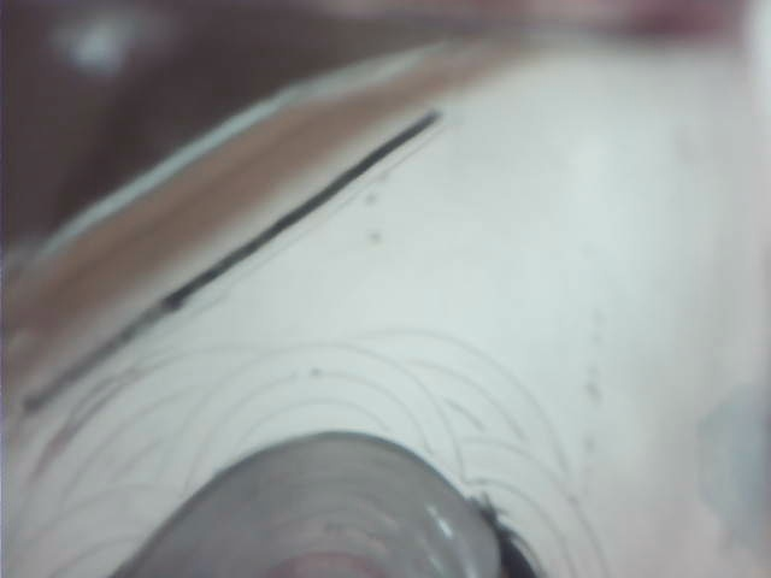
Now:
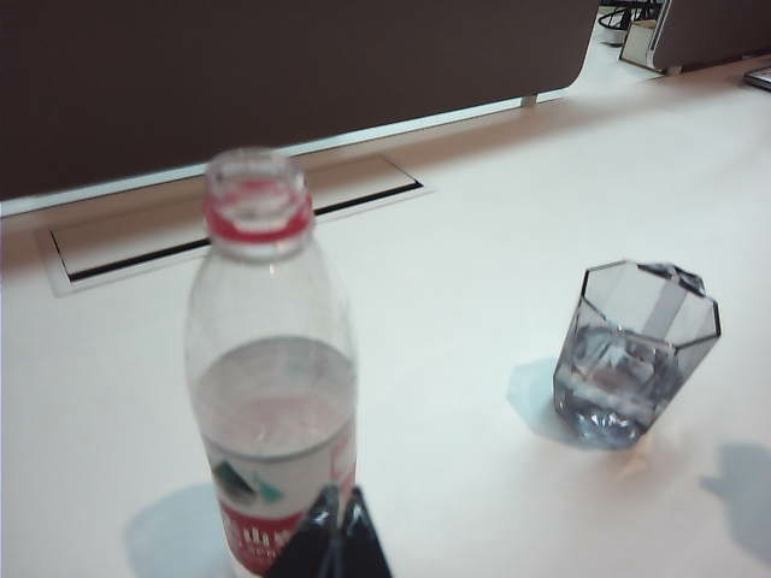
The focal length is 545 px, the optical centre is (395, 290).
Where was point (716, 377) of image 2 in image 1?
out of view
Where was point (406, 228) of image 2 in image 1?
[438, 189]
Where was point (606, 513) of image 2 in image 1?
out of view
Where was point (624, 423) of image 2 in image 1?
out of view
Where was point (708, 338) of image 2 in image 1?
out of view
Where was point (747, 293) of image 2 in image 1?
out of view
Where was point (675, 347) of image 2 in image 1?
out of view
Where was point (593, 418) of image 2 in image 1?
out of view
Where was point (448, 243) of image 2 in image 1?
[509, 198]
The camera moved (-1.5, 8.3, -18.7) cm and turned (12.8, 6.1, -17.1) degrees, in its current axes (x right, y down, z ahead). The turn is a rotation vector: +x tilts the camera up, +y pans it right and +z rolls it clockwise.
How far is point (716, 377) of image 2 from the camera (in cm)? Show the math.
Match in image 1: out of view, so can't triangulate
Depth by eye ≈ 41.5 cm
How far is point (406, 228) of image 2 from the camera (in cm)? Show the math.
Match in image 1: (438, 189)
Lens distortion: small
Corrected for the turn = (438, 189) rotated by (-12.8, -6.1, 17.1) degrees = (390, 319)
Shift in y = 319 - 228 = 91 px
Pixels from centre = 319 - 290 = 29 px
Depth = (focal length * move down - pixels from centre * move ahead) / shift = (545 * 8.3 - 29 * (-18.7)) / 91 = (4523.5 - (-542.3)) / 91 = 5065.8 / 91 = 55.7 cm
